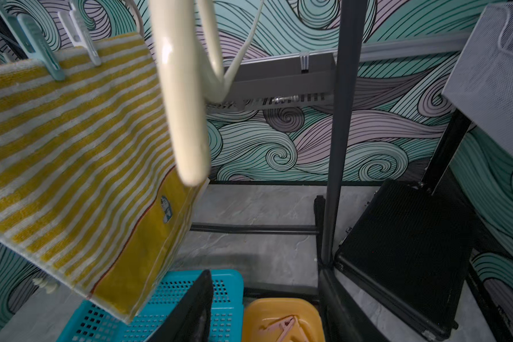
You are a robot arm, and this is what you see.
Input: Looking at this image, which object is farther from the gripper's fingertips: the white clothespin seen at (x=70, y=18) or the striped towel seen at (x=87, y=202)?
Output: The white clothespin
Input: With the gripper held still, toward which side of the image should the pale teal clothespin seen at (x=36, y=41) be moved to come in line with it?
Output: Right
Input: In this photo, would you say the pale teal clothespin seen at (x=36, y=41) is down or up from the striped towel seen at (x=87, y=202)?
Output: Up
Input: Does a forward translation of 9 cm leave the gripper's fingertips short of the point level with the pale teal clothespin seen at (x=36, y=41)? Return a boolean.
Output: True
